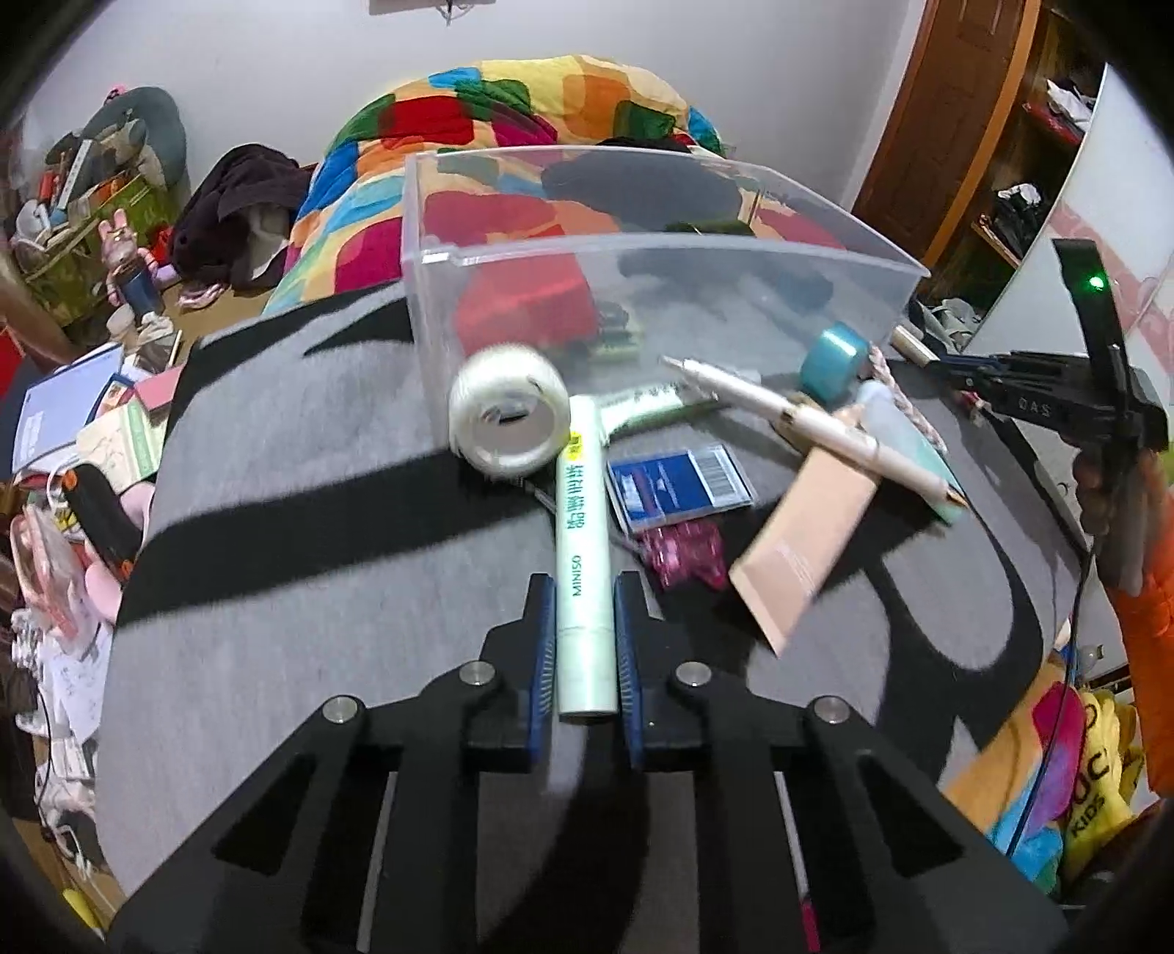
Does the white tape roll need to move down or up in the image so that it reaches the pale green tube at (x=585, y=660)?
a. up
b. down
b

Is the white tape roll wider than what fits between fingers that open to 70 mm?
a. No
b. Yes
a

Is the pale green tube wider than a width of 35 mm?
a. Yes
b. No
b

